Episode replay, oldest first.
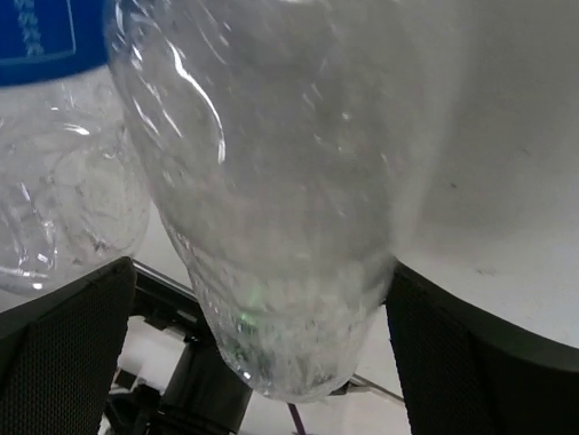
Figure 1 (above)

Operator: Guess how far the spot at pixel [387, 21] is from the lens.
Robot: 10.3 centimeters.
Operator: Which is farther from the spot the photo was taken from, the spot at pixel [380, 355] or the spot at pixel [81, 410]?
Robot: The spot at pixel [380, 355].
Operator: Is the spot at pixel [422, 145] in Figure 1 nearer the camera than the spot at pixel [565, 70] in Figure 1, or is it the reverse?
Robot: The spot at pixel [565, 70] in Figure 1.
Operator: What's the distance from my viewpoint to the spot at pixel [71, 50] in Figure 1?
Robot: 8.2 centimeters.
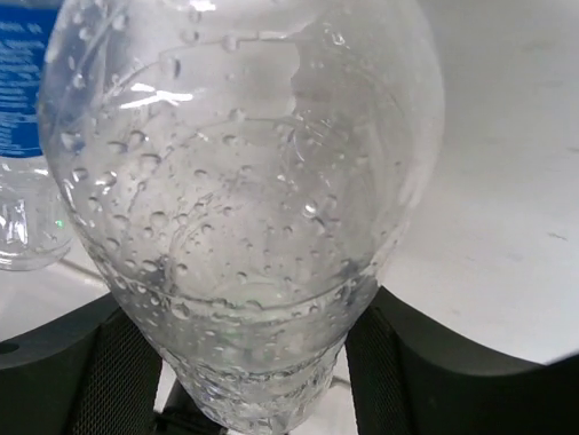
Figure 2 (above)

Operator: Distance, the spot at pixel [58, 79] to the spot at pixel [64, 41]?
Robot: 1.3 centimeters.
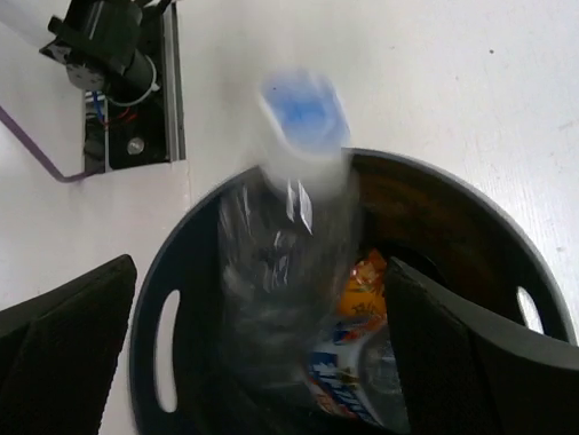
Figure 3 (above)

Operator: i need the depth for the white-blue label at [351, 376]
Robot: 27.5 centimeters.
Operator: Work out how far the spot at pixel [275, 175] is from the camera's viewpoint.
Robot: 21.5 centimeters.
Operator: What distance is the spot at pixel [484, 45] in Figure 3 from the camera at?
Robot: 46.1 centimeters.
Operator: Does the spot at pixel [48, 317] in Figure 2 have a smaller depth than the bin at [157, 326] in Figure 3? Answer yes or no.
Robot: No.
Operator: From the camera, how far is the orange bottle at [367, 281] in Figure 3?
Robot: 35.7 centimeters.
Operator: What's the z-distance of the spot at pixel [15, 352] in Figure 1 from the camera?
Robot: 8.1 centimeters.
